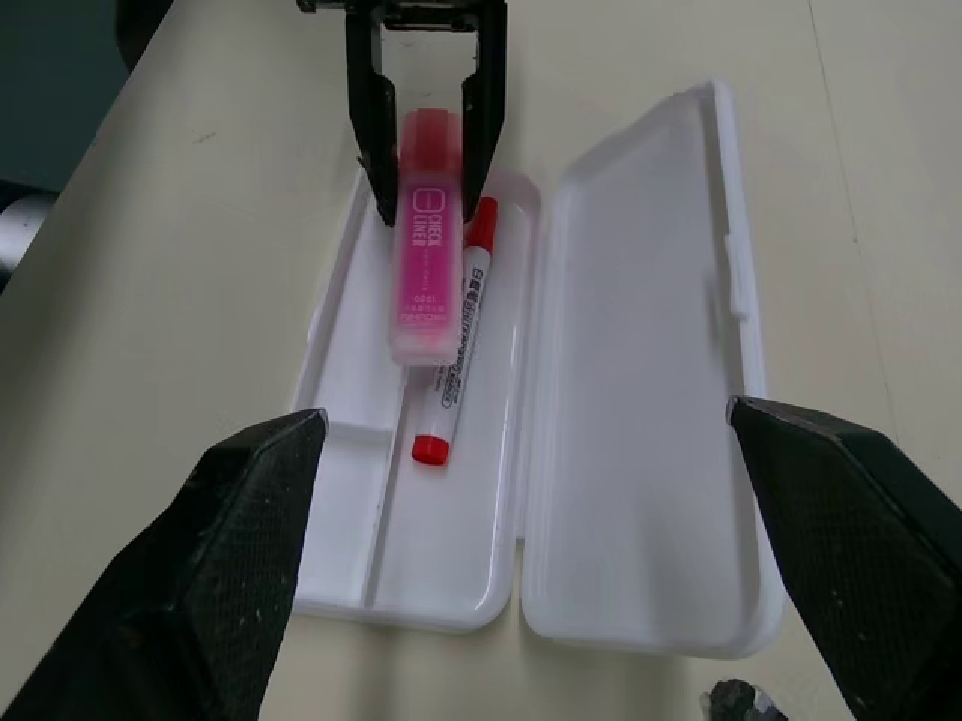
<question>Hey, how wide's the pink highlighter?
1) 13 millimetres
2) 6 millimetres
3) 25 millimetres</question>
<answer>3)</answer>
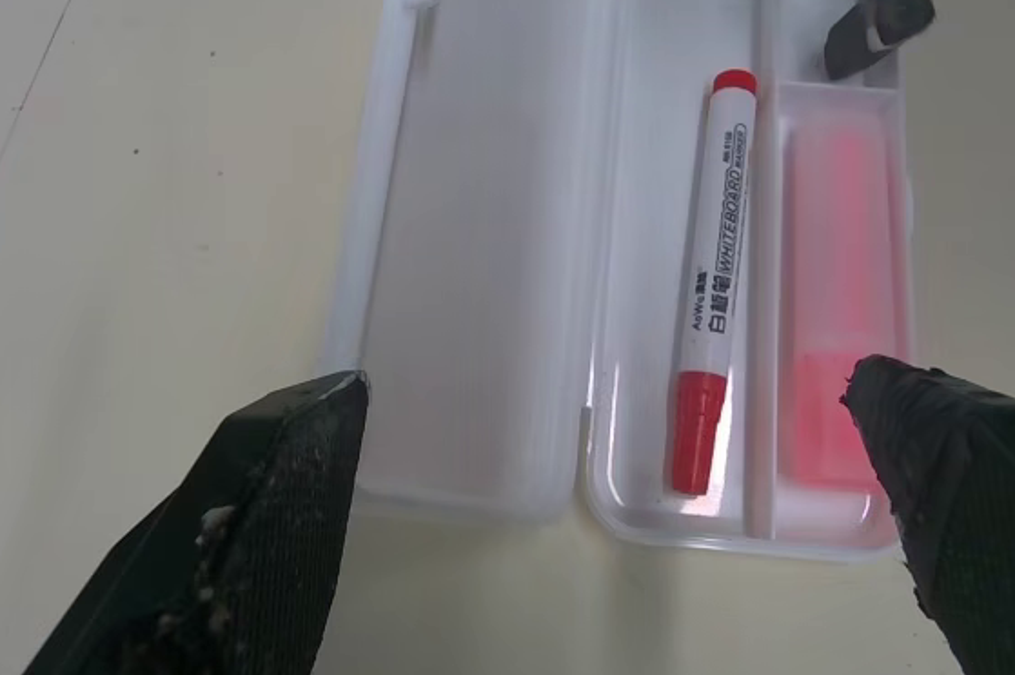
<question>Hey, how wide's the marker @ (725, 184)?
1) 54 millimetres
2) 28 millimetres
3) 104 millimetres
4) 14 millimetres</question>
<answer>4)</answer>
